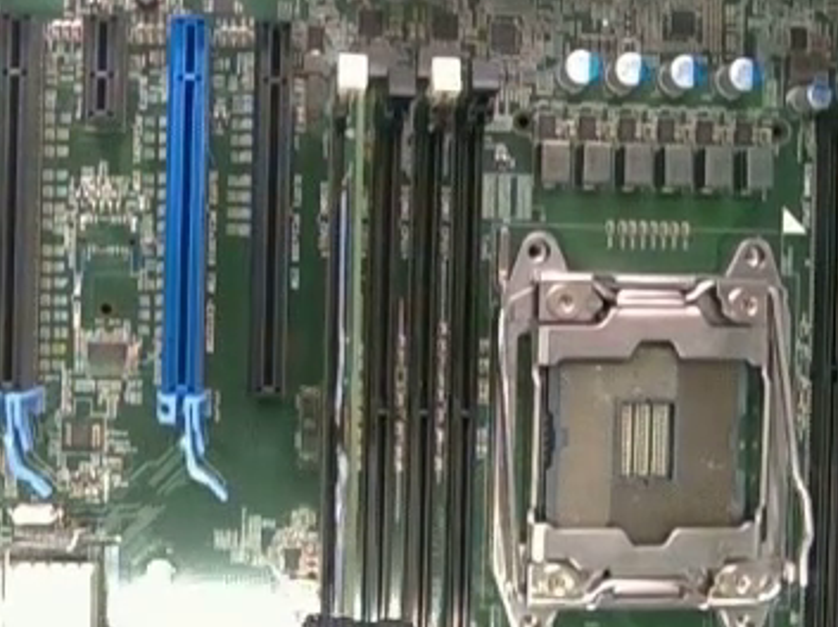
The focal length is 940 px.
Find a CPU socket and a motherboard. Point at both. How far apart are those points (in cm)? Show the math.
CPU socket: pixel (646, 478), depth ~ 23.7 cm
Motherboard: pixel (240, 255), depth ~ 23.5 cm
Difference across the image ~ 11.8 cm
Depth difference = 23.7 - 23.5 = 0.2 cm
Total distance = sqrt(difference across the image**2 + depth difference**2) = sqrt(11.8**2 + 0.2**2) = 11.8 cm
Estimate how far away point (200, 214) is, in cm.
22.9
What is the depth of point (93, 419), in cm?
23.3
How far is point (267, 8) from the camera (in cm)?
23.5
